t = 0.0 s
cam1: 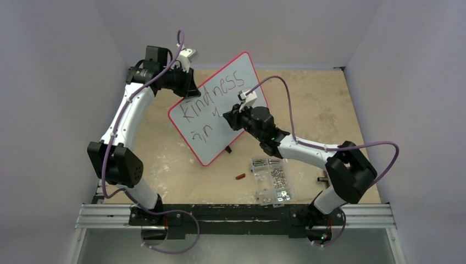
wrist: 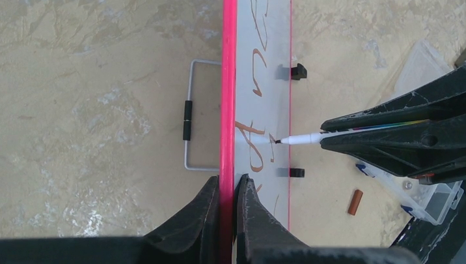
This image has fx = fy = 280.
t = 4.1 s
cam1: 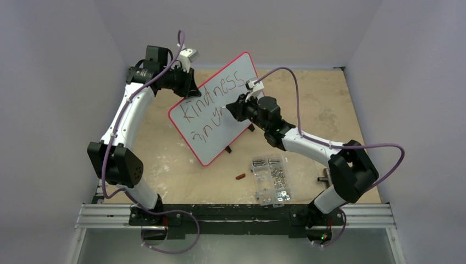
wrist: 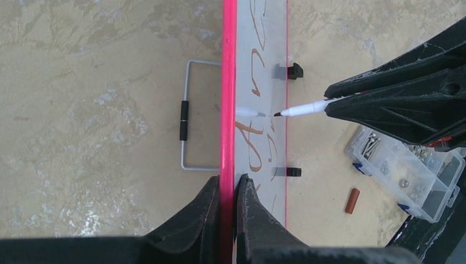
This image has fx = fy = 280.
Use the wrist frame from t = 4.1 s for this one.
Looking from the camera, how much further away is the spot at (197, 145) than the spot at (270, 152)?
15.6 cm
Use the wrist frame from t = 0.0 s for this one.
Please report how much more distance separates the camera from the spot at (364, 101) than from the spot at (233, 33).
34.1 cm
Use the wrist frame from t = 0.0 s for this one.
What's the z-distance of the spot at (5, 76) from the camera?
34.2 cm
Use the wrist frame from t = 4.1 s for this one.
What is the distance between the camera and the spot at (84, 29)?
36.8 cm
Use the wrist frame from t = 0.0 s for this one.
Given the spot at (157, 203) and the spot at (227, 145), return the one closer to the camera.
the spot at (227, 145)
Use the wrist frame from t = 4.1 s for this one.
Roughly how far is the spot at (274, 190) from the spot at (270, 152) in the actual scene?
4.8 cm
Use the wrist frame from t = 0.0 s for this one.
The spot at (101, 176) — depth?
35.9 cm
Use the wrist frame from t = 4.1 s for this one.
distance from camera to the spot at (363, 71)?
47.5 cm
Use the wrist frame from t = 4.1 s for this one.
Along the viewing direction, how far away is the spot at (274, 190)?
26.5 cm
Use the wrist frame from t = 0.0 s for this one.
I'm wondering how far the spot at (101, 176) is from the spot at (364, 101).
42.1 cm
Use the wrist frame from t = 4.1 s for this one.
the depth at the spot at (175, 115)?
38.9 cm
